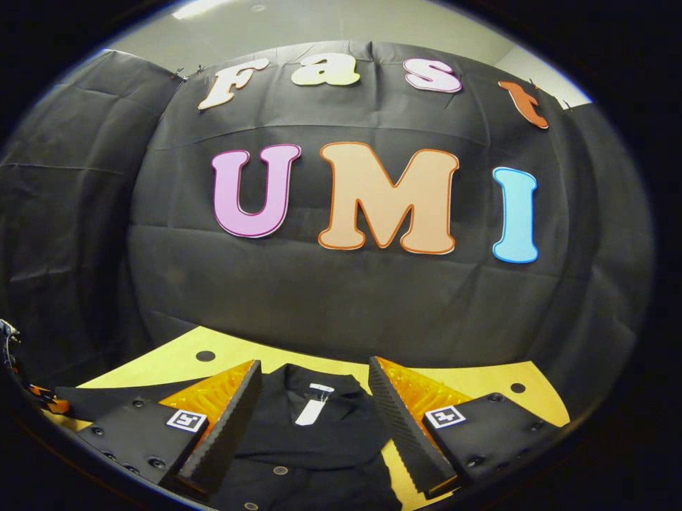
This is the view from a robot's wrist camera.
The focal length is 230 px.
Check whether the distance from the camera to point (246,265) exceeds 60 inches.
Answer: no
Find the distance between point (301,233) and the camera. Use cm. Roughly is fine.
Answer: I'd say 59 centimetres.
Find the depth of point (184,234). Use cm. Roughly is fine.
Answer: That's 64 centimetres.
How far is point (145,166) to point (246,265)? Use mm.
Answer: About 724 millimetres apart.
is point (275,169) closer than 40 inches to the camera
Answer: yes
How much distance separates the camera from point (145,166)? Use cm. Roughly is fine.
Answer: Looks like 66 centimetres.
